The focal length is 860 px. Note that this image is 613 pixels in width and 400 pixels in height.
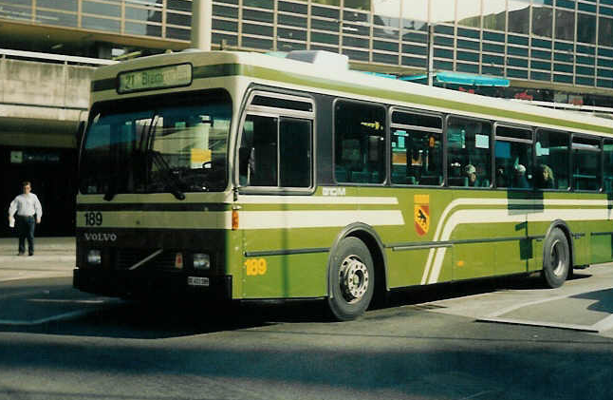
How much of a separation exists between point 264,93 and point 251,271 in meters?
1.90

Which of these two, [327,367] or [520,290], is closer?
[327,367]

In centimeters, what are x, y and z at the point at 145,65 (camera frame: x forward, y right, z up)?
(965, -181, 152)

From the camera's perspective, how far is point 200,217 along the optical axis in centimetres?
893

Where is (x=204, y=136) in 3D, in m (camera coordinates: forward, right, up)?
(9.07, -1.08, 0.67)

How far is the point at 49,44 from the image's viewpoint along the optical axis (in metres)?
31.6

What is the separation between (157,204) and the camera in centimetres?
929

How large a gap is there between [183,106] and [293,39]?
2417 centimetres

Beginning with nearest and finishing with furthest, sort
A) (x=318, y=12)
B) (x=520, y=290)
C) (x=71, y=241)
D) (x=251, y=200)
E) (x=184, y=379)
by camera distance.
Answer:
(x=184, y=379) → (x=251, y=200) → (x=520, y=290) → (x=71, y=241) → (x=318, y=12)

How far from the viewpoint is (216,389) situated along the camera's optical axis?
670 centimetres

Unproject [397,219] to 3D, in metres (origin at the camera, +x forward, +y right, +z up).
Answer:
(10.99, 1.16, -0.25)

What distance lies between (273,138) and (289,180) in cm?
52

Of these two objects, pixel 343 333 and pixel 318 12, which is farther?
pixel 318 12

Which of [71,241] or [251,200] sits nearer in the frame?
[251,200]

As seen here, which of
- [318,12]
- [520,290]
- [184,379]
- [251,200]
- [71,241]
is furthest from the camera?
[318,12]

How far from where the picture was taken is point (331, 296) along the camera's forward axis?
9.93 meters

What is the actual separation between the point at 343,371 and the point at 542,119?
8126 mm

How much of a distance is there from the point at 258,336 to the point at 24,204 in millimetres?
13015

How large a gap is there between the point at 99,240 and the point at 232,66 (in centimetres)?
257

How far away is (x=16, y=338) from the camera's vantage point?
885cm

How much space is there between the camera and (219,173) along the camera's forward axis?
8.91 meters

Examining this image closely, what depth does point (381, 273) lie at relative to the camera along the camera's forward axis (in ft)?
35.5

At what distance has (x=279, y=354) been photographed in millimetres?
8108
